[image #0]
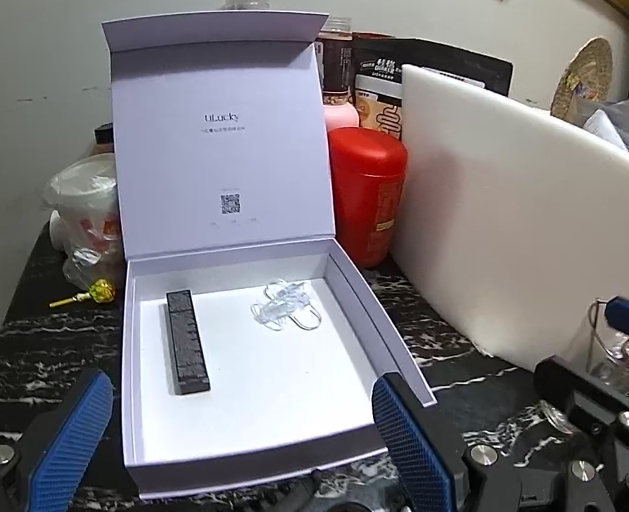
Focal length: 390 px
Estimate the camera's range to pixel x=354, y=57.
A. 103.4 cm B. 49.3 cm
B.
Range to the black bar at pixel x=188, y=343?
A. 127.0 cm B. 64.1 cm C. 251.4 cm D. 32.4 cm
D.
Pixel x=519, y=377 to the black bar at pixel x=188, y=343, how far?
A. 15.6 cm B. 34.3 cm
B.
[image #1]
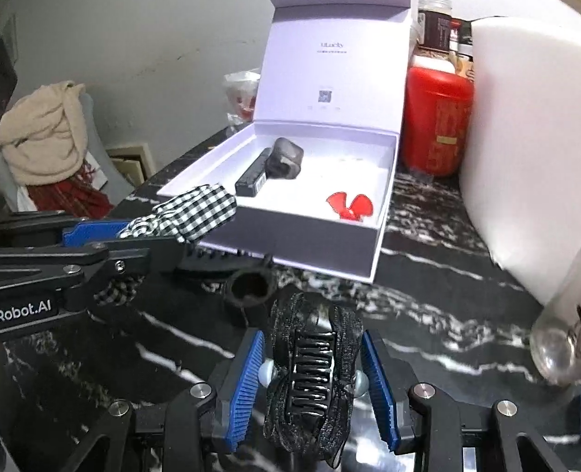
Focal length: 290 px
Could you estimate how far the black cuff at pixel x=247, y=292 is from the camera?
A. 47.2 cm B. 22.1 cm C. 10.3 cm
B.
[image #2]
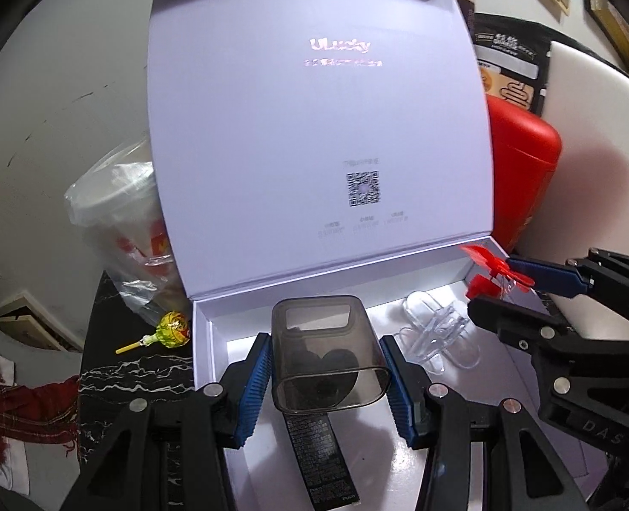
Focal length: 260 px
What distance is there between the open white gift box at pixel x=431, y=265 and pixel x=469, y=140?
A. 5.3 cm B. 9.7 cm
B.
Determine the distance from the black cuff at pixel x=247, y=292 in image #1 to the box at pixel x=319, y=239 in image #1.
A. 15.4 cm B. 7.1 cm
B.
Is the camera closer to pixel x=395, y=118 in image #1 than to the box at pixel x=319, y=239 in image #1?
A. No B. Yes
A.
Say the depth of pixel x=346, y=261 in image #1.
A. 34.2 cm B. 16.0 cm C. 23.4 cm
C.
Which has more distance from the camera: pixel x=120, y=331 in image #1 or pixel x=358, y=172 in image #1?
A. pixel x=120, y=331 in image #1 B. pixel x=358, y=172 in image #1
B.
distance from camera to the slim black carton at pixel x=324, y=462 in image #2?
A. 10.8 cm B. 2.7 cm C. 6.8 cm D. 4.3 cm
A.
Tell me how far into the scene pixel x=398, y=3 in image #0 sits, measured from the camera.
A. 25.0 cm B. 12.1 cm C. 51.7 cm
C.
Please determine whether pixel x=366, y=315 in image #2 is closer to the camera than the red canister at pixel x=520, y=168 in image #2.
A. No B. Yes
B.
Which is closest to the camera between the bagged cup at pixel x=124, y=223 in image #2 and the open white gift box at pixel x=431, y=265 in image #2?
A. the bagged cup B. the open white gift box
A.
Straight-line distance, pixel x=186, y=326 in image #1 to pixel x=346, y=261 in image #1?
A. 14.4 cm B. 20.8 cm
A.
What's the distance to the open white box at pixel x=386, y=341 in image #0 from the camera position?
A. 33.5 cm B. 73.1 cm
A.
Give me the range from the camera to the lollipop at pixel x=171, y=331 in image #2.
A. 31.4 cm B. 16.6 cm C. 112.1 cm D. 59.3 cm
B.
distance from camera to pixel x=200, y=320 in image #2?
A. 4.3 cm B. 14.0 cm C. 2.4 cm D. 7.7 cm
B.
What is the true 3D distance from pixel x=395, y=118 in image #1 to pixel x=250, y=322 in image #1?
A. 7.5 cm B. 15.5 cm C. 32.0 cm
C.
